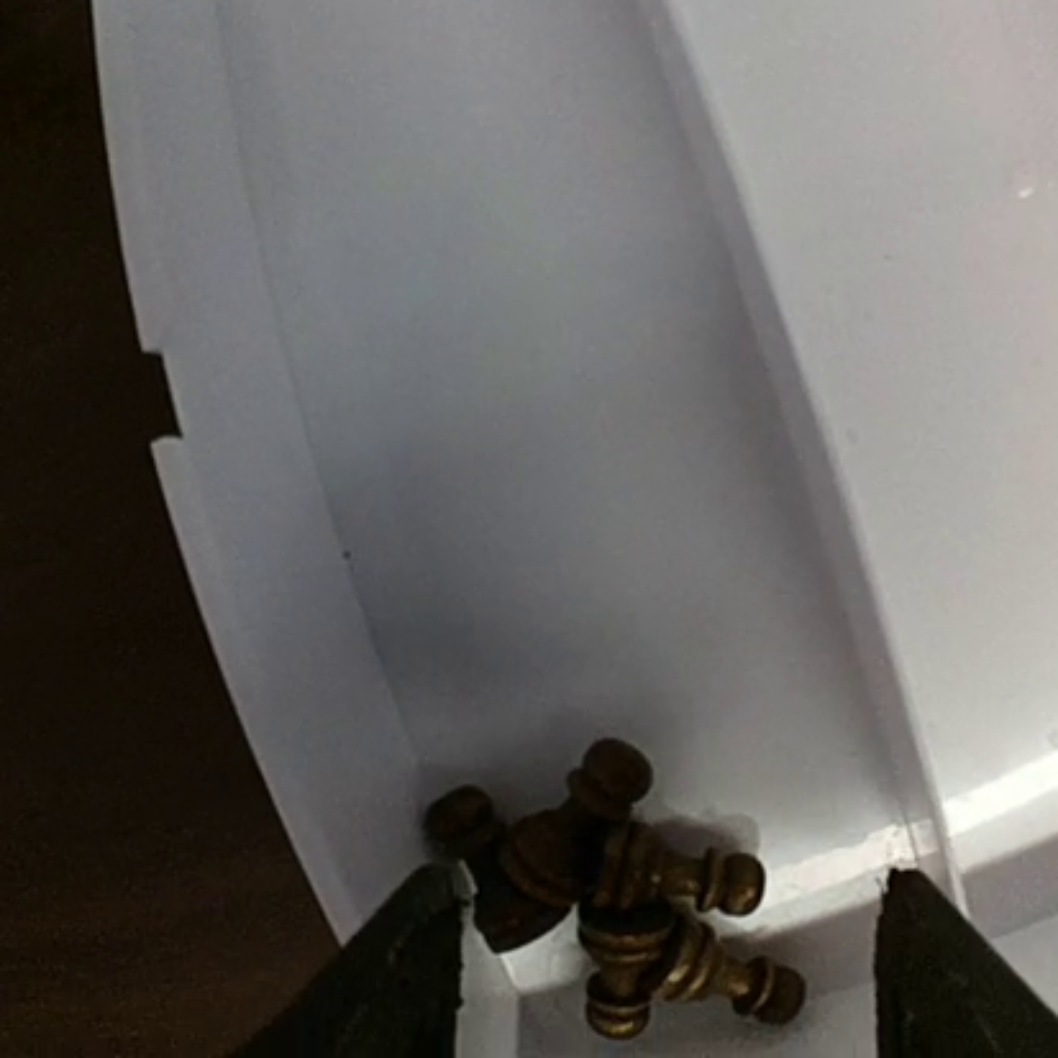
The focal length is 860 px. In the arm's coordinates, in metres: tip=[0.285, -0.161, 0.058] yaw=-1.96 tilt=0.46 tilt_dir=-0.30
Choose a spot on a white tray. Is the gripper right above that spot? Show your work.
White tray: pixel (787, 308)
Spot straight below the gripper: (682, 794)
Error right in the picture ~ 0.016 m
Error up in the picture ~ 0.080 m
Picture right, in the arm's axes = (cos(yaw), sin(yaw)) = (cos(-1.96), sin(-1.96)) = (-0.379, -0.925)
Picture up, in the arm's axes = (-sin(yaw), cos(yaw)) = (0.925, -0.379)
Move = error right * picture right + error up * picture up = 0.016 * (-0.379, -0.925) + 0.080 * (0.925, -0.379) = (0.068, -0.045) m
New position = tip + move = (0.285, -0.161) + (0.068, -0.045) = (0.353, -0.206) m
Length of the move = sqrt(0.068**2 + (-0.045)**2) = 0.082 m
Lined up (within 0.02 m)? 0.082 >= 0.02, so no
